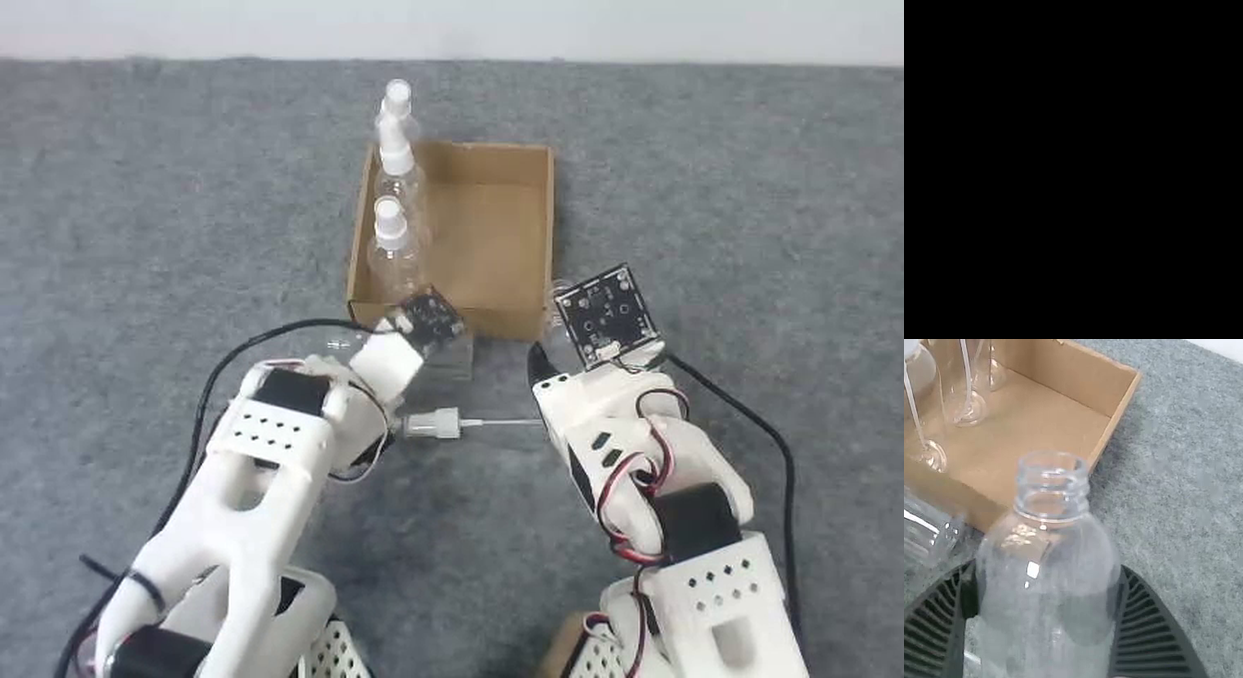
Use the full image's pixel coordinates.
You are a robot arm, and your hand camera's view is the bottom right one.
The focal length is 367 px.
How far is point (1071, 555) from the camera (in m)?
0.122
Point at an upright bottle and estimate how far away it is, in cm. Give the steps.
Location: (1048, 562)
Edges: (977, 580), (1117, 580)
Size in pixels = 1117 - 977 = 140 px
True size ~ 4.8 cm
Depth = focal length * true size / size in pixels = 367 * 4.8 / 140 = 12.6 cm
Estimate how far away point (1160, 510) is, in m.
0.293
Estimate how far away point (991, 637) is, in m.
0.131
